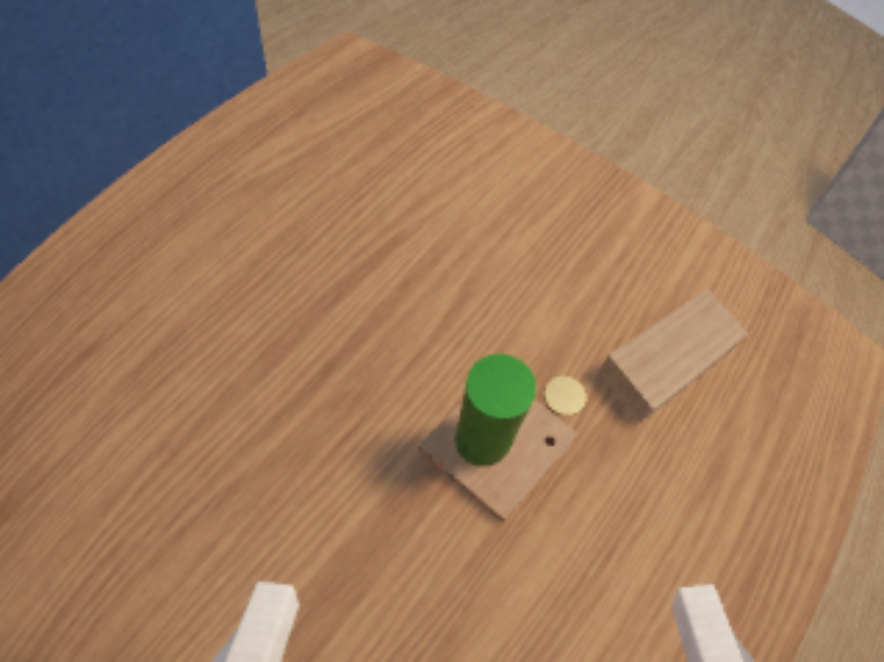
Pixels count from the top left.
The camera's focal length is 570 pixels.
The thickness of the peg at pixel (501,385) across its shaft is 3 cm.
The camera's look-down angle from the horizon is 60°.
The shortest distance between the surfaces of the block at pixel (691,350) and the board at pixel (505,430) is 4 cm.
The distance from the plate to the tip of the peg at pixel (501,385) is 7 cm.
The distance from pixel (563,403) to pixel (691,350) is 8 cm.
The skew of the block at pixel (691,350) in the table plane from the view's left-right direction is 33°.
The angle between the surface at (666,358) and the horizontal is 0°.
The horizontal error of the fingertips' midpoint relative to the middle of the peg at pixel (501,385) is 9 cm.
